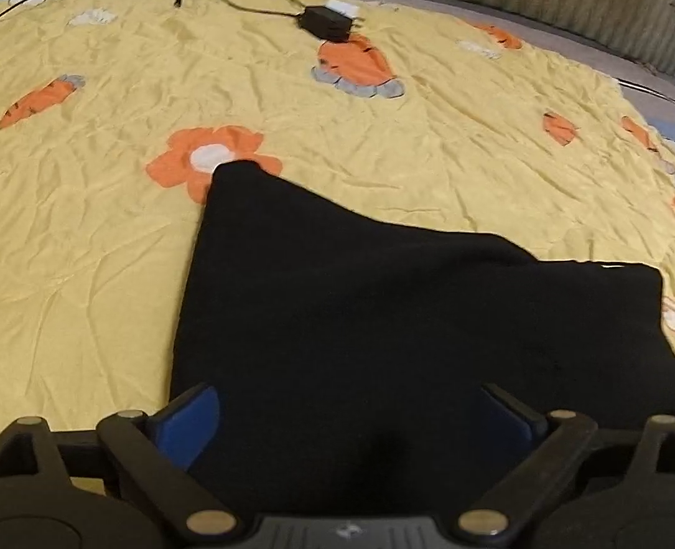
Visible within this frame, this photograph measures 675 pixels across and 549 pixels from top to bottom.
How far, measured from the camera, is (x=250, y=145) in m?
0.350

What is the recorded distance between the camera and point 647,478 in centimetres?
6.2

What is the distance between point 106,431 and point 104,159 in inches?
11.03

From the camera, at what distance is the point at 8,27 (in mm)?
451

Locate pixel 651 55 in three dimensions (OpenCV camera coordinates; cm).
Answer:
(127.3, -89.9, 140.9)

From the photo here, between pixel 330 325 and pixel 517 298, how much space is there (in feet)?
0.382

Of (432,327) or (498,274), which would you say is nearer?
(432,327)

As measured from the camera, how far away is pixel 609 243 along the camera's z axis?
369mm

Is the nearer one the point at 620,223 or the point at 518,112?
the point at 620,223

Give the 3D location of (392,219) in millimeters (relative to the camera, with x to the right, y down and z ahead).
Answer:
(39, -39, 328)

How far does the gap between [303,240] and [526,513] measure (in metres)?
0.218

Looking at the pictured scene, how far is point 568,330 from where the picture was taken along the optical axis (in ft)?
0.836

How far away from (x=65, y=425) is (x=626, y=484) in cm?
21.4

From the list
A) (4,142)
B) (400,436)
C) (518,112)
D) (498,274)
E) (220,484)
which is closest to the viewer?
(220,484)

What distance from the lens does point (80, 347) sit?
0.685 ft

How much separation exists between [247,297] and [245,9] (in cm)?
54.5

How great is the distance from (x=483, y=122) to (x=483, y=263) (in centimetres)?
26.4

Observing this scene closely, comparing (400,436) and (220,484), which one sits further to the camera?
(400,436)

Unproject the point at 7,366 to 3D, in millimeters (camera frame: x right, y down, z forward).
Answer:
(-167, 46, 188)

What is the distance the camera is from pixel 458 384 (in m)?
0.222

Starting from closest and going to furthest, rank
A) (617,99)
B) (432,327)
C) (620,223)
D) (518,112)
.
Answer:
(432,327), (620,223), (518,112), (617,99)

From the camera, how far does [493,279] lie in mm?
269

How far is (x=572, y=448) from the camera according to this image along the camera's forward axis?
77 mm
